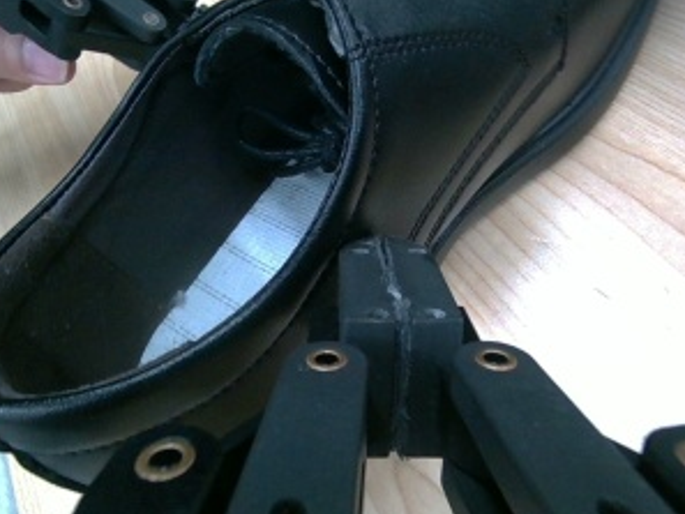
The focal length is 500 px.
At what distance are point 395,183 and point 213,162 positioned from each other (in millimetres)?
85

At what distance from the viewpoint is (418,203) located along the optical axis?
133 millimetres

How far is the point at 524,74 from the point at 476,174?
32 mm

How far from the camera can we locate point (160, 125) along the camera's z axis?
0.533 ft

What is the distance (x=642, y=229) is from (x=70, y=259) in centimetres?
17.4

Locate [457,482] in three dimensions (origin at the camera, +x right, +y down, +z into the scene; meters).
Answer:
(0.017, 0.033, 0.074)

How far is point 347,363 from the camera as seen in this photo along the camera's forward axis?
7.3 cm

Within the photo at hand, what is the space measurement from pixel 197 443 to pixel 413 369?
3.6 cm

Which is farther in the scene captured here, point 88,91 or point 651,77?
point 88,91

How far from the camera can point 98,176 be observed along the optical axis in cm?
15.0

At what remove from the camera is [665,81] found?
6.91 inches

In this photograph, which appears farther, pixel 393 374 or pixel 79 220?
pixel 79 220

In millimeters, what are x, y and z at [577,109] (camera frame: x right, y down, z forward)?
(82, -52, 174)

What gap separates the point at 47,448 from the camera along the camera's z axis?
0.091 metres

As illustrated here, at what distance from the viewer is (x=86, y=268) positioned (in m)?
0.152

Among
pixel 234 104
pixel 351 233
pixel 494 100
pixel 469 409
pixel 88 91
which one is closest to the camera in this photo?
pixel 469 409

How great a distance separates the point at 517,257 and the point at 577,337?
3.2 cm

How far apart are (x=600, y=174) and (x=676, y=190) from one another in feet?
0.074

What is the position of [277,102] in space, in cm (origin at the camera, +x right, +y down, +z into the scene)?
(-2.2, -5.4, 17.4)

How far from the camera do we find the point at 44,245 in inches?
5.38

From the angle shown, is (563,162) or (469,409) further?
(563,162)

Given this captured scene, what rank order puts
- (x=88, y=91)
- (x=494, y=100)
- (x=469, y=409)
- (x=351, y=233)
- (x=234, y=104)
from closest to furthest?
1. (x=469, y=409)
2. (x=351, y=233)
3. (x=494, y=100)
4. (x=234, y=104)
5. (x=88, y=91)

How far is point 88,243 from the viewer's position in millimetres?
152
